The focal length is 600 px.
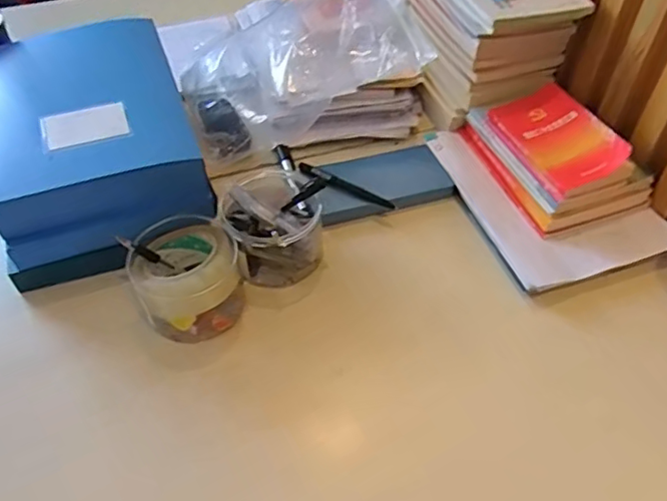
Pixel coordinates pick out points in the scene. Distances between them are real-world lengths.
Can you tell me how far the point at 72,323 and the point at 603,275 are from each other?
64.6 cm

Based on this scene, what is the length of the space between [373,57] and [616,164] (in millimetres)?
349

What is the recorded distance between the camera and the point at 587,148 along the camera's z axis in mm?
758

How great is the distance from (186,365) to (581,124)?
1.920 ft

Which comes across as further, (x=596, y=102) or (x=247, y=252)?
(x=596, y=102)

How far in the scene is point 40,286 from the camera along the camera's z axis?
73.2cm

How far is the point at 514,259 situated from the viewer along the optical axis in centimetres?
74.1

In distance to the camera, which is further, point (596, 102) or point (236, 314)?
point (596, 102)

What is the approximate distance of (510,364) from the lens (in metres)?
0.662

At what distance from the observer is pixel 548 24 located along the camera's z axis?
77.9 centimetres

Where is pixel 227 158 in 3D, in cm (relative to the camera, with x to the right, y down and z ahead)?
(-14.3, -12.4, 81.0)

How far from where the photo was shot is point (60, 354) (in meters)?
0.696

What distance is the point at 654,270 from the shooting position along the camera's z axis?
74.8 centimetres

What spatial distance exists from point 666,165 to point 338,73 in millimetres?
467

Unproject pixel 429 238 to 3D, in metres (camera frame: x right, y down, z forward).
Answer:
(0.124, -0.015, 0.775)

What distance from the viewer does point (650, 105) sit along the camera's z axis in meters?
0.739

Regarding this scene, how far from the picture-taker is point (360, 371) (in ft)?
2.205

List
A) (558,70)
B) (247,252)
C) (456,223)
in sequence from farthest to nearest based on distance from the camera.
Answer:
1. (558,70)
2. (456,223)
3. (247,252)

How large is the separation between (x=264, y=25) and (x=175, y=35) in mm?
258

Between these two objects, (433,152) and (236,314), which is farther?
(433,152)

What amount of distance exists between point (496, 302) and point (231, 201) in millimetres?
340

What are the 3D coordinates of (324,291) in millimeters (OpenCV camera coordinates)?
(-10, 50, 733)

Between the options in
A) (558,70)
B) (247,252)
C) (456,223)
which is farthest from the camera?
(558,70)
